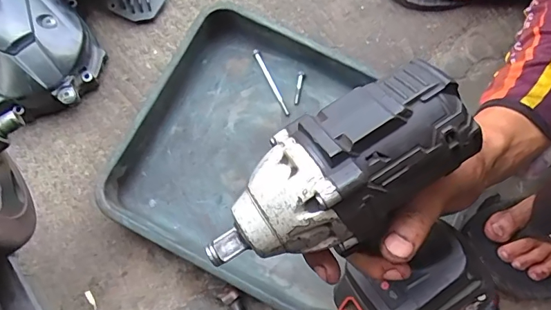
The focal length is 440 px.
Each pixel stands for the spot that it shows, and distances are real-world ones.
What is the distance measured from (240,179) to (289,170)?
29.6 centimetres

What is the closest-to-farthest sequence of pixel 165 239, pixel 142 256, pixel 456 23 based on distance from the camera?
pixel 165 239, pixel 142 256, pixel 456 23

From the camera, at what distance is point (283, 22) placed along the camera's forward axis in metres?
0.55

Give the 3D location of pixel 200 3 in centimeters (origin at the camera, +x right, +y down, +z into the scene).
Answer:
(-9.4, -19.0, 55.0)

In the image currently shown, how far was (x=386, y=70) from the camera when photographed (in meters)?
0.54

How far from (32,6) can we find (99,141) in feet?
0.53

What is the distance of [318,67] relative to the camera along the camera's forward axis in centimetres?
52.2

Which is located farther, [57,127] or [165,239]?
[57,127]

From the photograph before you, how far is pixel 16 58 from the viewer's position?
18.44 inches

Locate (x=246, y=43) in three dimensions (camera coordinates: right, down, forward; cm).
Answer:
(-3.5, -13.4, 52.7)

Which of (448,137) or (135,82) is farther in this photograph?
(135,82)

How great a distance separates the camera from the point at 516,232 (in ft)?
1.55

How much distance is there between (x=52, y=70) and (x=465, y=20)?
19.51 inches

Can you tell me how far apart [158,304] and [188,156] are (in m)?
0.17

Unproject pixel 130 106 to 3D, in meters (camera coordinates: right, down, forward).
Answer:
(-0.174, -0.058, 0.523)

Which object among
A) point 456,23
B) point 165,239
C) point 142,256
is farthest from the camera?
point 456,23

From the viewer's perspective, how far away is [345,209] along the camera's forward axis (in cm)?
20.1

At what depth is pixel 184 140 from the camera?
1.689ft

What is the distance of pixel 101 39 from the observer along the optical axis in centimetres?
53.9

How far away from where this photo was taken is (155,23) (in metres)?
0.55

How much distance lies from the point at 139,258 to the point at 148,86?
0.666 feet

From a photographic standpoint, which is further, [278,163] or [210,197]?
[210,197]

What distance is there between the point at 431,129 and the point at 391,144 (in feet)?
0.07
